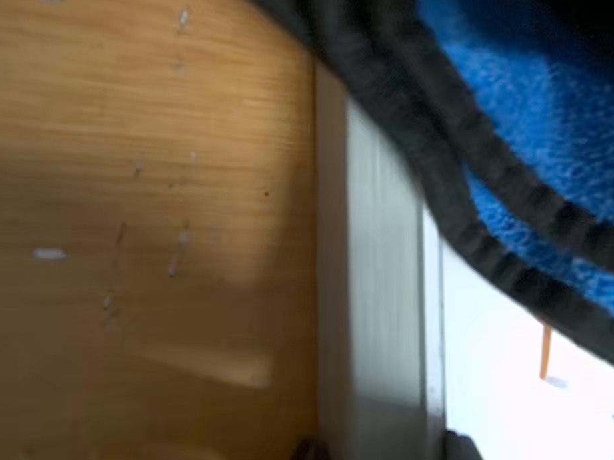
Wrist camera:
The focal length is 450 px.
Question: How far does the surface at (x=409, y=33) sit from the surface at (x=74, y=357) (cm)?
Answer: Close to 8.3 cm.

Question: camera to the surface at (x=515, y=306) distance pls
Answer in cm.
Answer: It's roughly 10.9 cm from the lens.

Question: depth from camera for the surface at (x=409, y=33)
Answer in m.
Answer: I'd estimate 0.084 m.

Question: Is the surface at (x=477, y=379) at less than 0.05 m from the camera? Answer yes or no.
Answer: No.

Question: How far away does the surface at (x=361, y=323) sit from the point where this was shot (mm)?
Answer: It's about 84 mm away.

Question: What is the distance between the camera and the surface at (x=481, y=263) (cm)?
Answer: It's roughly 9.1 cm from the lens.

